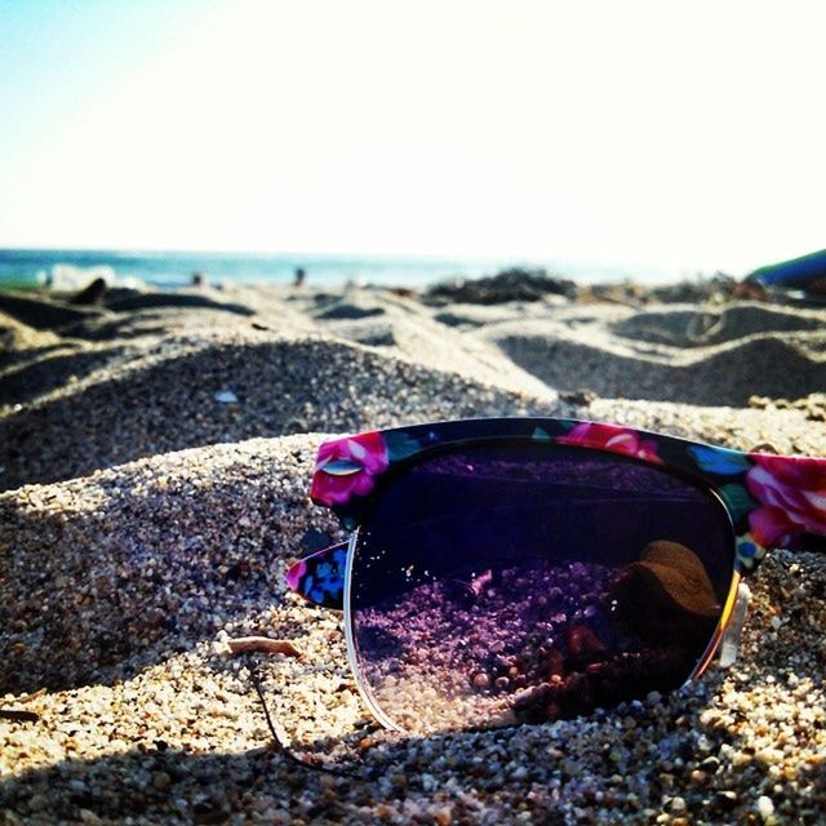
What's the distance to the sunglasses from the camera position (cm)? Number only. 19.3
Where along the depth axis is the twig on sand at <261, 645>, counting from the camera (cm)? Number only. 20.9
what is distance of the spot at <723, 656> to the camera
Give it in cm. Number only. 18.2
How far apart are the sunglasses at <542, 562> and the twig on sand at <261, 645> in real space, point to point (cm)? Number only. 4.9
